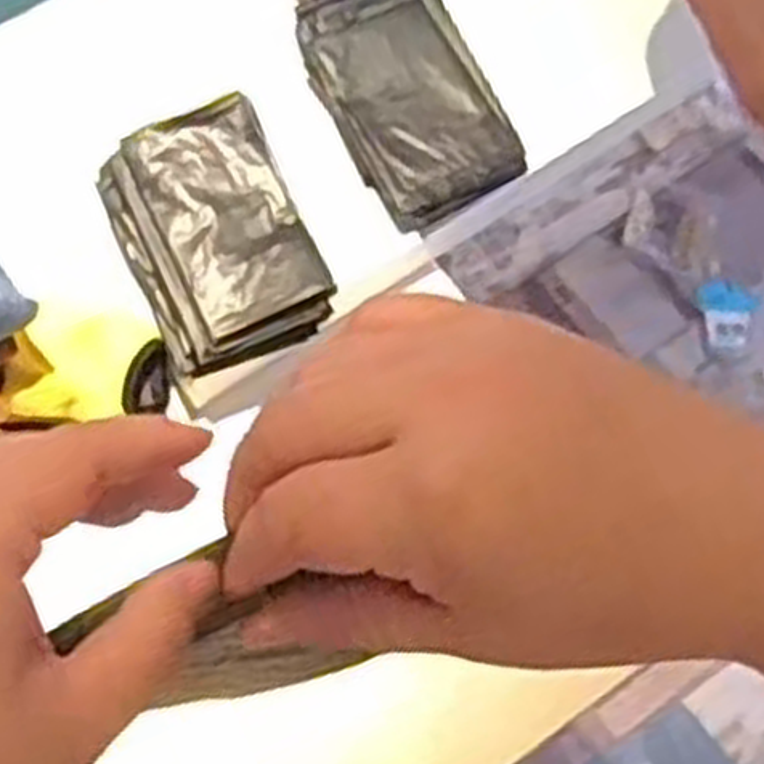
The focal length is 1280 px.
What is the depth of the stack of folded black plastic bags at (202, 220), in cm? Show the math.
Opposite edges: (158, 121), (266, 356)
Real span: about 16.8 cm
Span in pixels = sqrt((266 - 158)^2 + (356 - 121)^2) = 259 px
Depth = focal length * real span / span in pixels = 1280 * 16.8 / 259 = 83.0 cm
